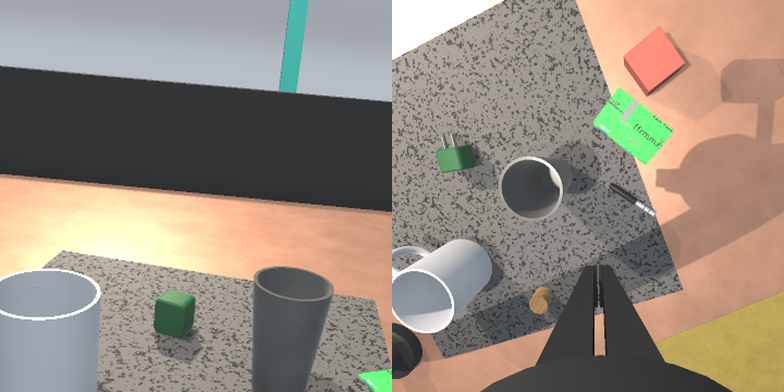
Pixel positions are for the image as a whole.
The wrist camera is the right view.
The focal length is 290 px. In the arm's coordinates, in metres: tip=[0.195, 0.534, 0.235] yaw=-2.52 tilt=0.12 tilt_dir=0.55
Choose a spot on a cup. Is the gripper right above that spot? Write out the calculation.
Cup: pixel (535, 186)
Going straight down, the gripper lands at: (615, 196)
Offset right in the picture ≈ -0.099 m
Offset up in the picture ≈ 0.018 m
Picture right, in the arm's axes = (cos(yaw), sin(yaw)) = (cos(-2.52), sin(-2.52)) = (-0.813, -0.582)
Picture up, in the arm's axes = (-sin(yaw), cos(yaw)) = (0.582, -0.813)
Move = offset right · picture right + offset up · picture up = -0.099 · (-0.813, -0.582) + 0.018 · (0.582, -0.813) = (0.091, 0.043) m
New position = tip + move = (0.195, 0.534) + (0.091, 0.043) = (0.286, 0.577) m
Distance to move = √(0.091² + 0.043²) = 0.101 m
Lined up (within 0.02 m)? 0.101 ≥ 0.02, so no
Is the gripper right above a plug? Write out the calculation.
Plug: pixel (631, 198)
Going straight down, the gripper lands at: (615, 196)
Offset right in the picture ≈ 0.019 m
Offset up in the picture ≈ 0.000 m
Picture right, in the arm's axes = (cos(yaw), sin(yaw)) = (cos(-2.52), sin(-2.52)) = (-0.813, -0.582)
Picture up, in the arm's axes = (-sin(yaw), cos(yaw)) = (0.582, -0.813)
Move = offset right · picture right + offset up · picture up = 0.019 · (-0.813, -0.582) + 0.000 · (0.582, -0.813) = (-0.015, -0.011) m
New position = tip + move = (0.195, 0.534) + (-0.015, -0.011) = (0.180, 0.523) m
Distance to move = √((-0.015)² + (-0.011)²) = 0.019 m
Lined up (within 0.02 m)? 0.019 < 0.02, so yes
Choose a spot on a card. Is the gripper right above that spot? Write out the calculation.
Card: pixel (633, 126)
Going straight down, the gripper lands at: (615, 196)
Offset right in the picture ≈ 0.022 m
Offset up in the picture ≈ 0.089 m
Picture right, in the arm's axes = (cos(yaw), sin(yaw)) = (cos(-2.52), sin(-2.52)) = (-0.813, -0.582)
Picture up, in the arm's axes = (-sin(yaw), cos(yaw)) = (0.582, -0.813)
Move = offset right · picture right + offset up · picture up = 0.022 · (-0.813, -0.582) + 0.089 · (0.582, -0.813) = (0.034, -0.085) m
New position = tip + move = (0.195, 0.534) + (0.034, -0.085) = (0.229, 0.449) m
Distance to move = √(0.034² + (-0.085)²) = 0.092 m
Lined up (within 0.02 m)? 0.092 ≥ 0.02, so no
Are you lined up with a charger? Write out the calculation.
Charger: pixel (454, 157)
Going straight down, the gripper lands at: (615, 196)
Offset right in the picture ≈ -0.196 m
Offset up in the picture ≈ 0.057 m
Picture right, in the arm's axes = (cos(yaw), sin(yaw)) = (cos(-2.52), sin(-2.52)) = (-0.813, -0.582)
Picture up, in the arm's axes = (-sin(yaw), cos(yaw)) = (0.582, -0.813)
Move = offset right · picture right + offset up · picture up = -0.196 · (-0.813, -0.582) + 0.057 · (0.582, -0.813) = (0.193, 0.068) m
New position = tip + move = (0.195, 0.534) + (0.193, 0.068) = (0.388, 0.602) m
Distance to move = √(0.193² + 0.068²) = 0.205 m
Lined up (within 0.02 m)? 0.205 ≥ 0.02, so no
